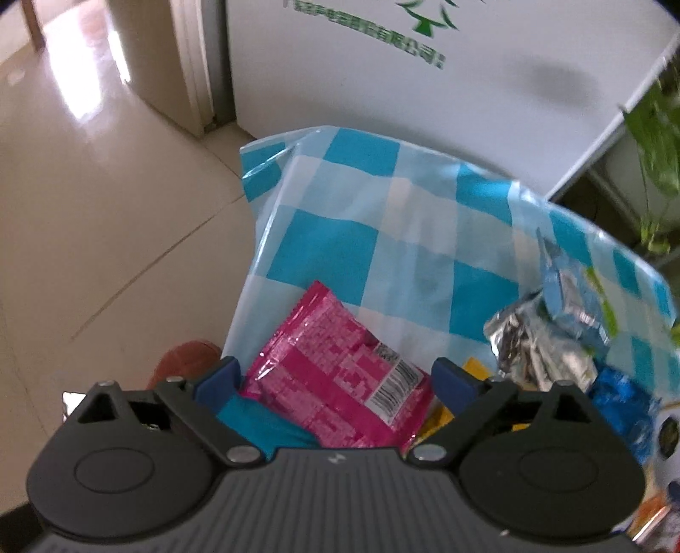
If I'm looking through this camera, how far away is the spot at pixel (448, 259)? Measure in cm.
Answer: 20.2 centimetres
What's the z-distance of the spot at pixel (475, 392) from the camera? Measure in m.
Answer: 0.095 metres
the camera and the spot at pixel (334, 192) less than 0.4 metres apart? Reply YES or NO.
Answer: YES
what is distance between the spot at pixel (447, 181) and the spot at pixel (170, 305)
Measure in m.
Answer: 0.421 metres
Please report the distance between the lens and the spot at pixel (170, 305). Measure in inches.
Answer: 17.5 inches
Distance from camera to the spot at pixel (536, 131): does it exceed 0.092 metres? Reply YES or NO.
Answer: YES
